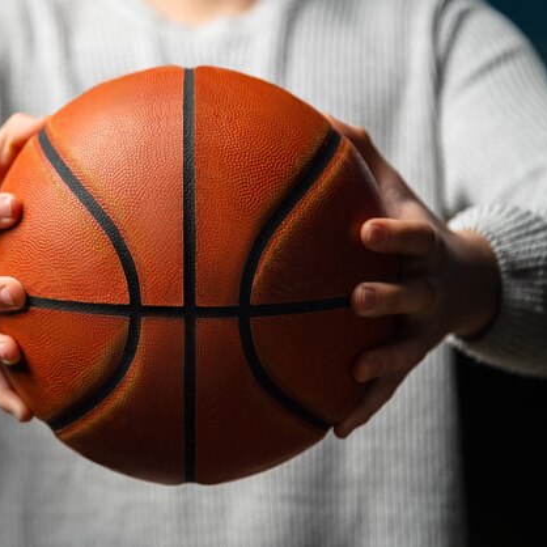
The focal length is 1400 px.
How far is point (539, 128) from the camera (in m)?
1.101
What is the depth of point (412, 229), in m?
0.831
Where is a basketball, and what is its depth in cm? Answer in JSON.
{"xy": [189, 275], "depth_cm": 80.3}
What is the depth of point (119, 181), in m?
0.818
